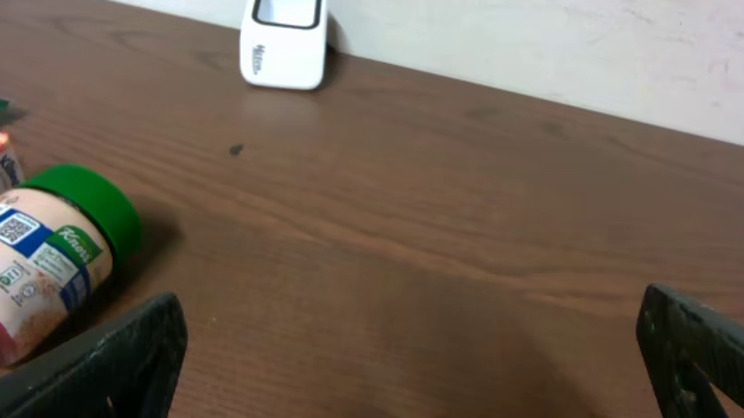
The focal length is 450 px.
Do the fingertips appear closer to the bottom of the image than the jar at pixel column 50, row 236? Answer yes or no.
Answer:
Yes
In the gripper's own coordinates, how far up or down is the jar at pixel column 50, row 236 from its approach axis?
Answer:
Down 0.047 metres
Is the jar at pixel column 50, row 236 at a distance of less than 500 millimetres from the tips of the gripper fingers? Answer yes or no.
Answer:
Yes
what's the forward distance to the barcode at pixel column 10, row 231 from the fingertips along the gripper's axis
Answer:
~0.099 metres
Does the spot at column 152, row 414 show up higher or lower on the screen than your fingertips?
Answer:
Lower
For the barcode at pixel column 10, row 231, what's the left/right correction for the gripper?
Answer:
Left 0.179 metres
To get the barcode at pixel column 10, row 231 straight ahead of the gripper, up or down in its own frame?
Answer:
Down
